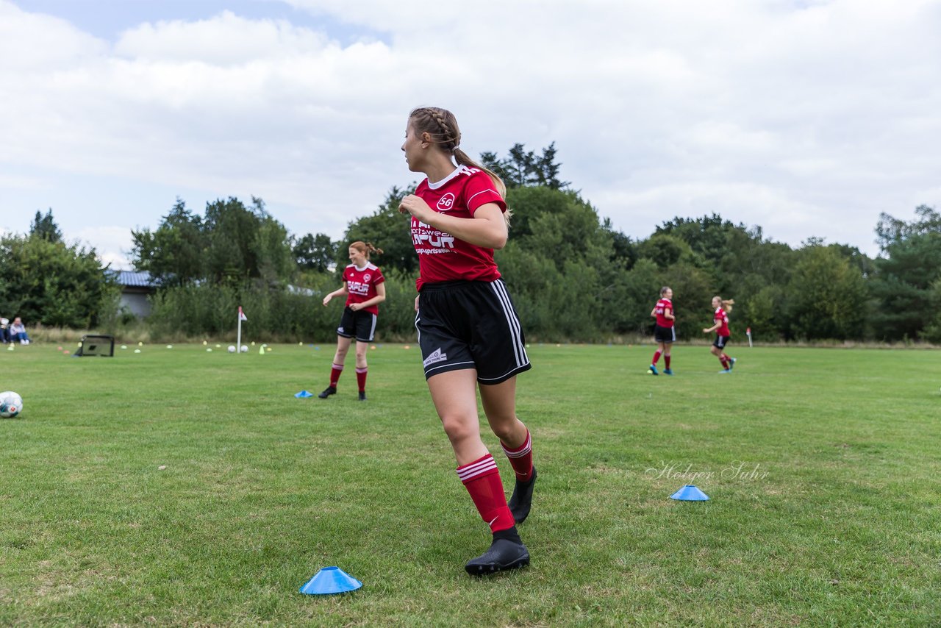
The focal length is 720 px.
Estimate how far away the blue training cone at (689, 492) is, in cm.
478.5
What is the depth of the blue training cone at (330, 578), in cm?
308.2
